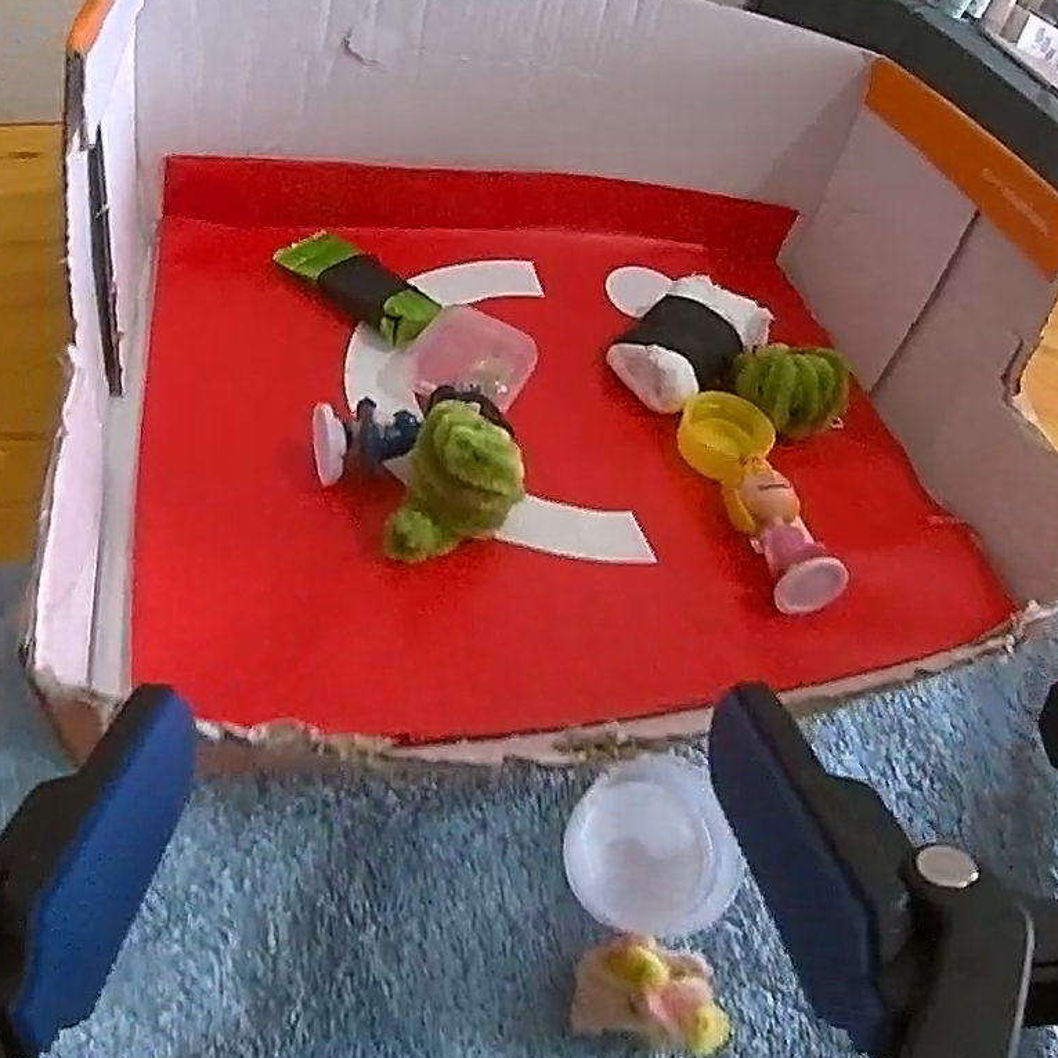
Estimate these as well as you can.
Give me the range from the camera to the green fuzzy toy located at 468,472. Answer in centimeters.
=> 19.3 cm
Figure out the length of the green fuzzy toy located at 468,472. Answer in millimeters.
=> 36 mm
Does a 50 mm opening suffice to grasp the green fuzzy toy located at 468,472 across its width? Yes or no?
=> Yes
